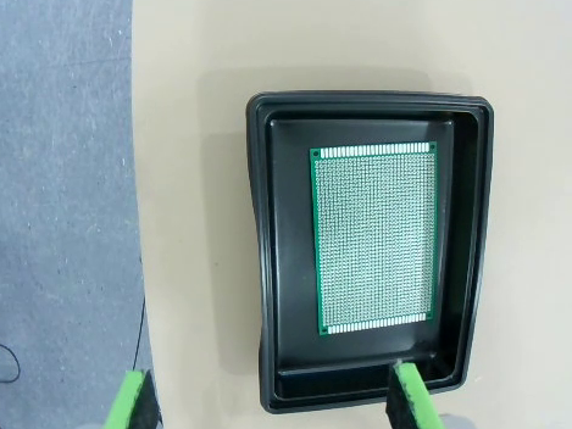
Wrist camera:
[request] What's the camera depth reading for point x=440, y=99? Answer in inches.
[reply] 8.8 inches
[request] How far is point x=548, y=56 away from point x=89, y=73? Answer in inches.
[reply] 40.8 inches
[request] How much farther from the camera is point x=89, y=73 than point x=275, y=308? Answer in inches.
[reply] 29.6 inches
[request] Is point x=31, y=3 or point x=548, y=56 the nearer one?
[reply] point x=548, y=56
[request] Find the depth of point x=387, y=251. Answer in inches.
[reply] 10.7 inches
